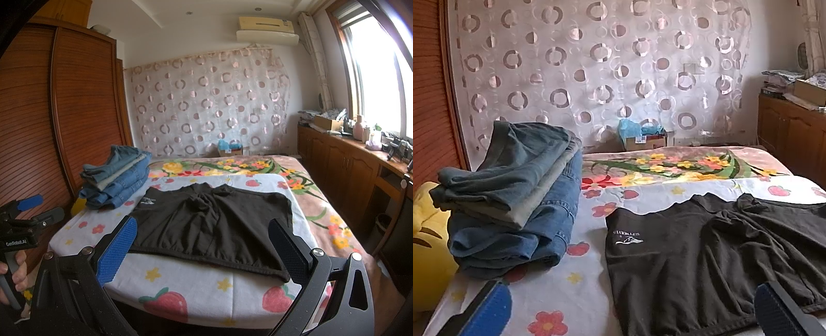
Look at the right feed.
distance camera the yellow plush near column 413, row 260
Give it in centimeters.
47.6cm
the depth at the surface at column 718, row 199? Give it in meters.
0.504m
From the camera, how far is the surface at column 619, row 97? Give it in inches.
85.4in
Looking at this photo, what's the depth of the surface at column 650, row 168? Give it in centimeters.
141.3cm
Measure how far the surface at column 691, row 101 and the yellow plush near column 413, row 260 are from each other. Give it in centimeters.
209.5cm
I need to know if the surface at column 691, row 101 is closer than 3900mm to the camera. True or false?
true
